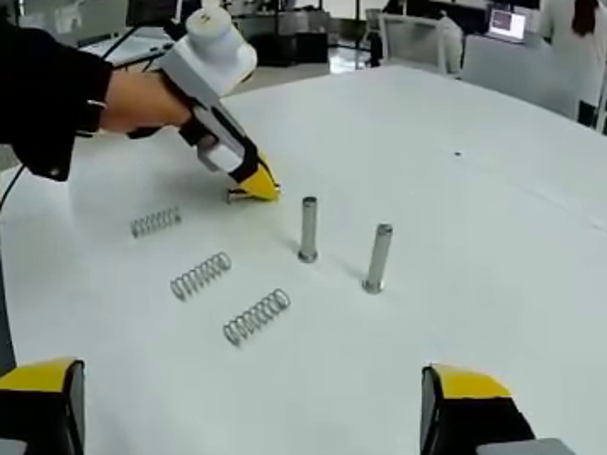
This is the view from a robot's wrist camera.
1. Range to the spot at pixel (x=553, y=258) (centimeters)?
31.1
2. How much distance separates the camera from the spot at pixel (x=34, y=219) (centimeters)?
34.3
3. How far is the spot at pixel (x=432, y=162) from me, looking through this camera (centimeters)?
48.1
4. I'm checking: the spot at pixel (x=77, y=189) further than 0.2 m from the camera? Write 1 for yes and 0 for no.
1
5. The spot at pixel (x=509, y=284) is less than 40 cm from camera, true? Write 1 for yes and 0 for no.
1
